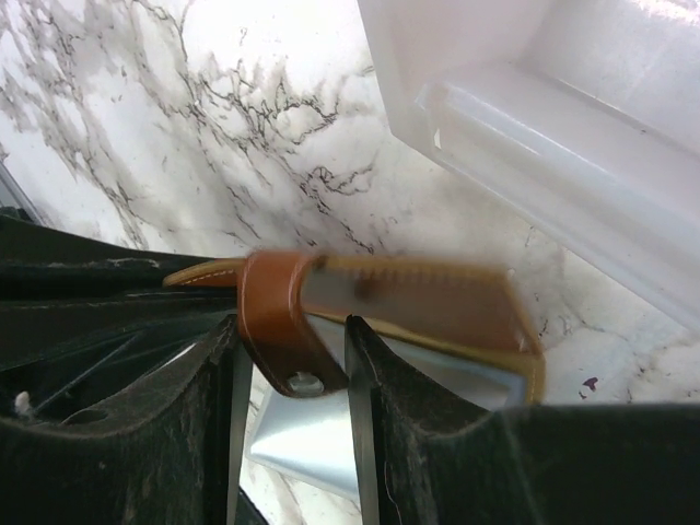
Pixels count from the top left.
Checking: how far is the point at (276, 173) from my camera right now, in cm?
19.7 cm

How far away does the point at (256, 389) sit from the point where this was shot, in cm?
24.7 cm

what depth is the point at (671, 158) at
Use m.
0.115 m

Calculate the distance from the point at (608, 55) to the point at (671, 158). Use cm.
3.0 cm

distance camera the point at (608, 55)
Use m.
0.121 m

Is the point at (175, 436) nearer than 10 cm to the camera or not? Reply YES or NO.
YES

